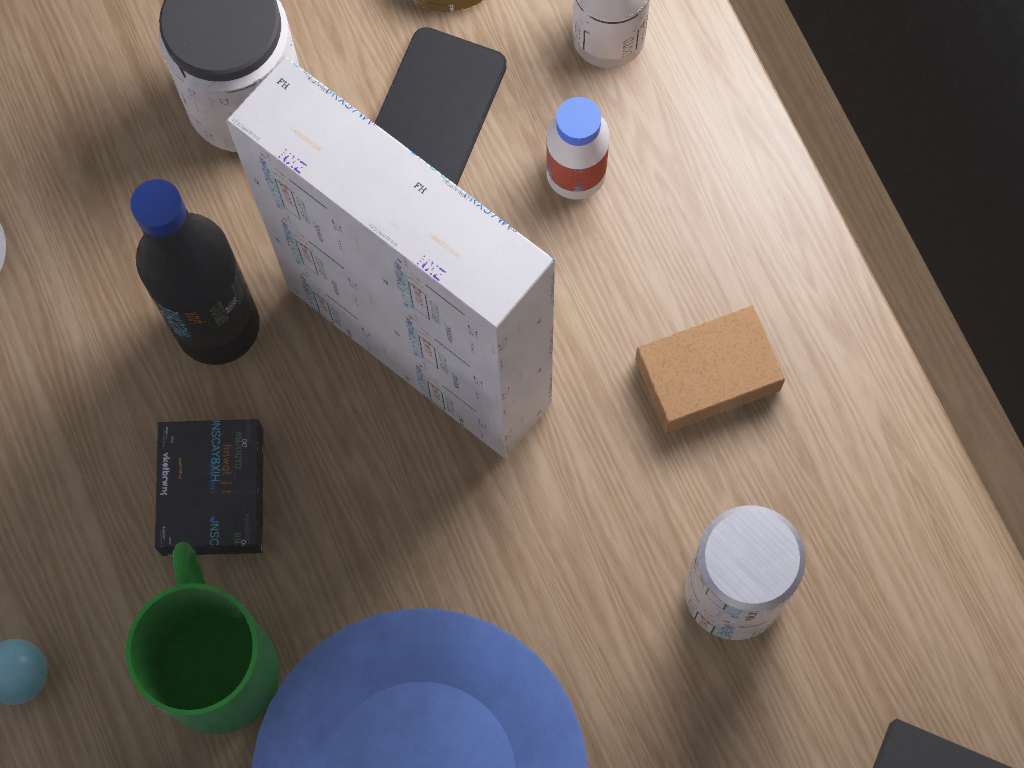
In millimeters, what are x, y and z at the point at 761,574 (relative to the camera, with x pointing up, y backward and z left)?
(-116, -1212, -152)

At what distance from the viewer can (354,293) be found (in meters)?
1.256

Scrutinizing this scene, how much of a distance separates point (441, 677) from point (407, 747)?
1.99 inches

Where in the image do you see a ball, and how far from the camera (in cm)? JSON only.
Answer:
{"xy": [21, 671], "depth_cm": 128.3}

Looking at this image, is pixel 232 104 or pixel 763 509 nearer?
pixel 763 509

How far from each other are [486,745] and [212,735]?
0.594ft

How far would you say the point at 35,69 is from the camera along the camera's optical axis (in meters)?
1.446

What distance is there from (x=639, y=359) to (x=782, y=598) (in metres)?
0.223

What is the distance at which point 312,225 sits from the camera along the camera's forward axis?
118.1 cm

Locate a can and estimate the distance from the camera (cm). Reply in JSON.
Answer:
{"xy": [744, 572], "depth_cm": 121.2}

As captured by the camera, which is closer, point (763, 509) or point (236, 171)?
point (763, 509)

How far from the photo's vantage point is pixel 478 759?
1.299 m

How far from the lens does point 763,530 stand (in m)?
1.219

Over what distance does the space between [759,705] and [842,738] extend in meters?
0.058

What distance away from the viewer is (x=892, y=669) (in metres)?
1.316

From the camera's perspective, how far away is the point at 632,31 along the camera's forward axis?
139.3 cm

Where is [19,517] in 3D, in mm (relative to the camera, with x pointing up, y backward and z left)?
(-91, -1353, 336)

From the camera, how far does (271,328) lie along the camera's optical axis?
4.555ft
